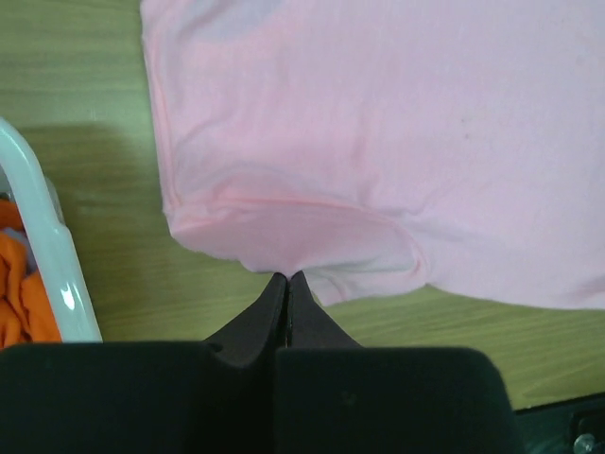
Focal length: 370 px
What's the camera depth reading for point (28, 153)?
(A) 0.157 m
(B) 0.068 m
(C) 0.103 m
(A)

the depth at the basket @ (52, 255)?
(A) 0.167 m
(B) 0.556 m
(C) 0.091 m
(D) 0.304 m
(A)

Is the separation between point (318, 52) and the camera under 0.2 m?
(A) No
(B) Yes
(A)

